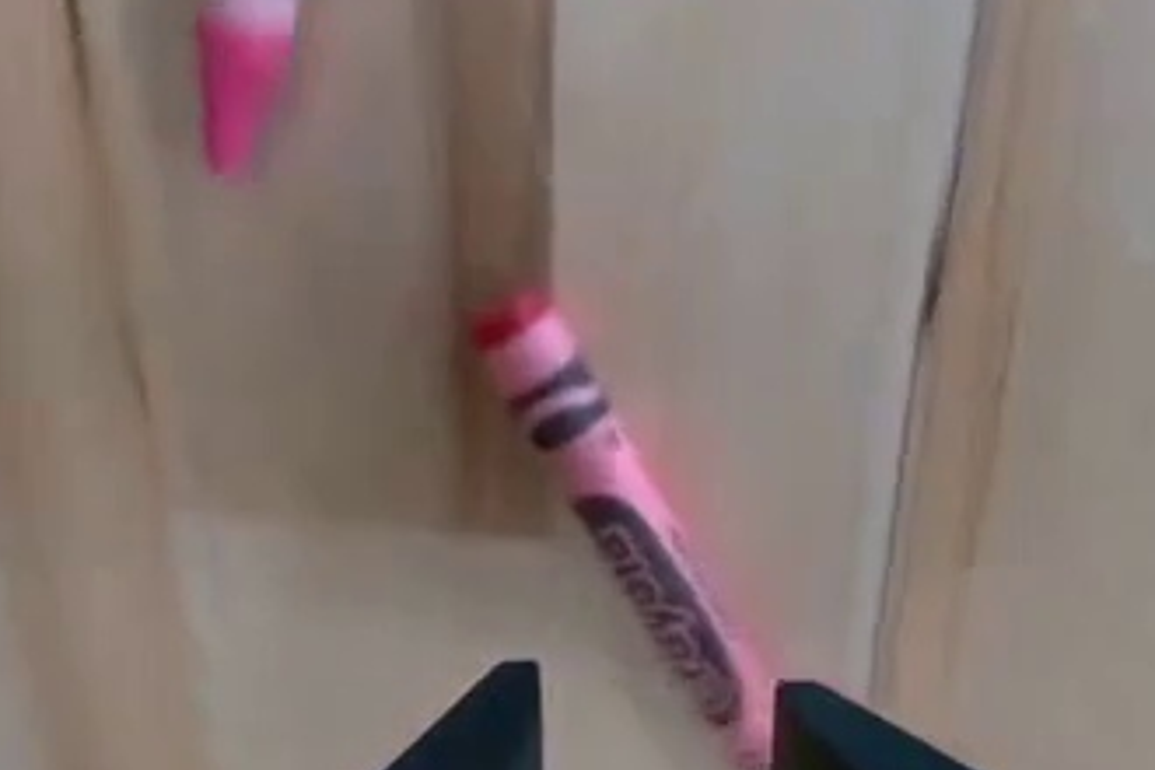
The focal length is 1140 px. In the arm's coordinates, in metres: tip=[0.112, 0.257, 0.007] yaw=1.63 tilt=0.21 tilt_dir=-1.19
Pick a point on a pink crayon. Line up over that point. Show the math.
Pink crayon: at (614, 544)
Spot straight below the gripper: (708, 638)
Gap right in the image: about -0.010 m
Gap up in the image: about 0.011 m
Image right, in the arm's axes = (cos(yaw), sin(yaw)) = (cos(1.63), sin(1.63)) = (-0.059, 0.998)
Image up, in the arm's axes = (-sin(yaw), cos(yaw)) = (-0.998, -0.059)
Move = gap right * image right + gap up * image up = -0.010 * (-0.059, 0.998) + 0.011 * (-0.998, -0.059) = (-0.010, -0.011) m
New position = tip + move = (0.112, 0.257) + (-0.010, -0.011) = (0.102, 0.246) m
Distance to move = sqrt((-0.010)^2 + (-0.011)^2) = 0.015 m
Already lined up (within 0.02 m)? 0.015 < 0.02, so yes
